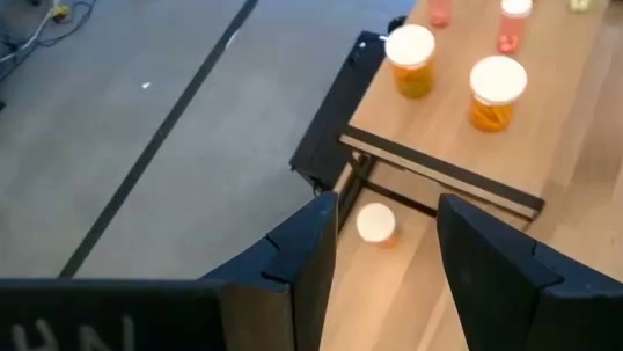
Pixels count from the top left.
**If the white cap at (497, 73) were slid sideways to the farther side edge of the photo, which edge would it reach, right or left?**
left

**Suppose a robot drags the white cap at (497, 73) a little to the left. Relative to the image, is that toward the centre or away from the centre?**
toward the centre

